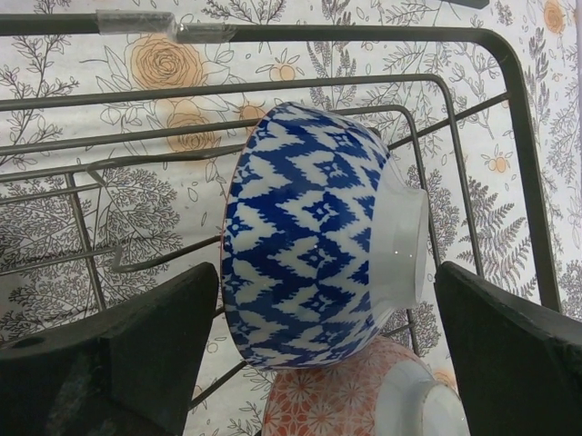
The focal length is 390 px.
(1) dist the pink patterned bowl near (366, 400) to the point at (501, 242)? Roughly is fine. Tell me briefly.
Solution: Estimated: 9 inches.
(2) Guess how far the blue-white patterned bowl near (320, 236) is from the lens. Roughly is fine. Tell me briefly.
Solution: 5 inches.
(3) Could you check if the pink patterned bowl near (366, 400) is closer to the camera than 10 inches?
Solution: yes
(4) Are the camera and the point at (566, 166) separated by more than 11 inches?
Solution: yes
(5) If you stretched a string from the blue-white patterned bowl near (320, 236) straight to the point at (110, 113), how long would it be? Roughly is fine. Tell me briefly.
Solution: Around 6 inches.
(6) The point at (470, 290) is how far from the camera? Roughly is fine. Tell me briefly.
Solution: Looks like 4 inches.
